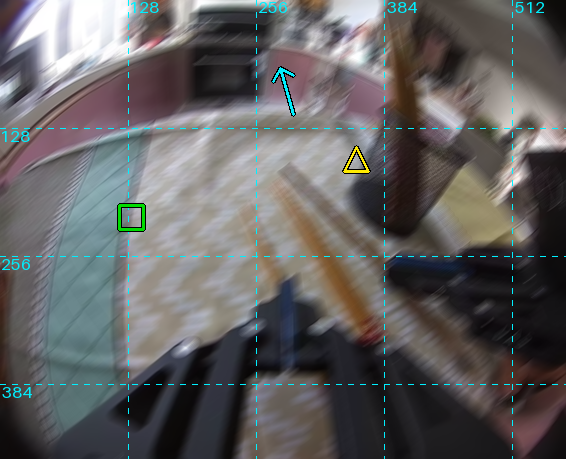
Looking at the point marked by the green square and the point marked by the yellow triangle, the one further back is the point marked by the yellow triangle.
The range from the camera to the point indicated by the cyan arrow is 180cm.
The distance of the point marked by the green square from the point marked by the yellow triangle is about 26cm.
